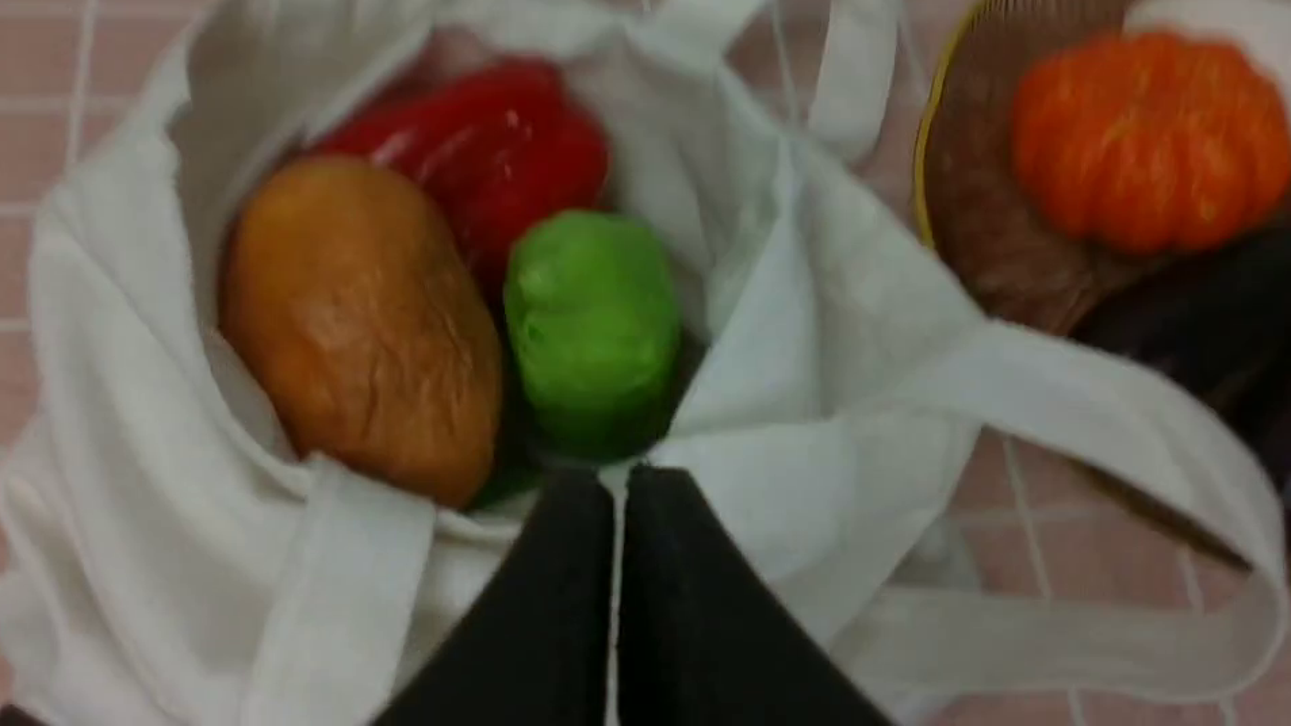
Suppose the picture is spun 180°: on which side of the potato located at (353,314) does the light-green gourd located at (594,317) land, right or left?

Left.

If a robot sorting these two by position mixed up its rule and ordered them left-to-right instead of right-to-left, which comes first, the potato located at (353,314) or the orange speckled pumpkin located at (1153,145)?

The potato.

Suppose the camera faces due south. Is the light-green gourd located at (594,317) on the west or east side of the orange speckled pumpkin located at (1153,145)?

East.

